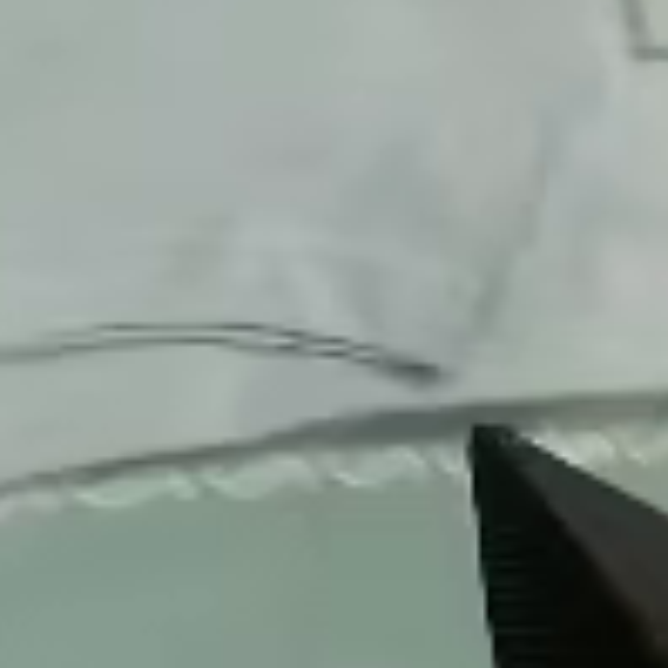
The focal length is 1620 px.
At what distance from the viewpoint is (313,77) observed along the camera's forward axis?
33.5 cm

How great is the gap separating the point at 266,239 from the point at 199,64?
0.043 metres

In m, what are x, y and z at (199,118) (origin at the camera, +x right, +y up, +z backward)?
(-0.027, 0.043, -0.319)

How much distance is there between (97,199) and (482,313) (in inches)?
4.54

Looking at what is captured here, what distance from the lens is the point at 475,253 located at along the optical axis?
383 mm

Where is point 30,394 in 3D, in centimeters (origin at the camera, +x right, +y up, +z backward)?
(-5.8, -1.2, -31.1)

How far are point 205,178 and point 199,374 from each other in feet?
0.136

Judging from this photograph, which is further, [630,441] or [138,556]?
[630,441]

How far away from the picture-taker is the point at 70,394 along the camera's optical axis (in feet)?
1.040

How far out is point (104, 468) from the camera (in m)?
0.327

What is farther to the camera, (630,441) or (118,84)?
(630,441)

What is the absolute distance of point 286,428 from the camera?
0.357m

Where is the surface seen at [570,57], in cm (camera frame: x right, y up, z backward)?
(5.5, 6.5, -38.4)

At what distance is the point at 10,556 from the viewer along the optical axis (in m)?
0.317

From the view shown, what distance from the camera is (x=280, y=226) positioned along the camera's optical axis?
1.120ft

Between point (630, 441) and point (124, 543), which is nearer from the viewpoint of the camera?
point (124, 543)

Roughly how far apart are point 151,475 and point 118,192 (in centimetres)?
6.2

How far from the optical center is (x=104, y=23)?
29.8 cm

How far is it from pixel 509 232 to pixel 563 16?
0.052m

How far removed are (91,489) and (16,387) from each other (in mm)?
30

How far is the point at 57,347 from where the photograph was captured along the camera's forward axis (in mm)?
312
